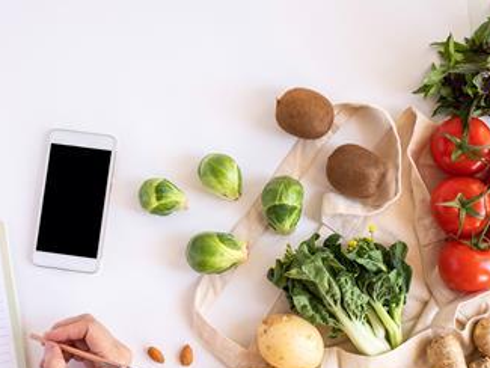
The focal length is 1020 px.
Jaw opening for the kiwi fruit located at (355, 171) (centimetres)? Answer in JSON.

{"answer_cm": 4.8}

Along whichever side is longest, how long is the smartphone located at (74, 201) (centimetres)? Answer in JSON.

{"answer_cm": 13.9}

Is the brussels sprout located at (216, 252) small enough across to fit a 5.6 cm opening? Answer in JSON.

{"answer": true}

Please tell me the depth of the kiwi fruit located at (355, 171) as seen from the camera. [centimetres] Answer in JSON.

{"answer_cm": 99.8}

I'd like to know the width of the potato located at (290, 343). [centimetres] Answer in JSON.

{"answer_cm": 5.2}

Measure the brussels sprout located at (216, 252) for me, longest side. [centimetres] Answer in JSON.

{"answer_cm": 5.8}

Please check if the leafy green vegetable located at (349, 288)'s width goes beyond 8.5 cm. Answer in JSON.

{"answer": true}

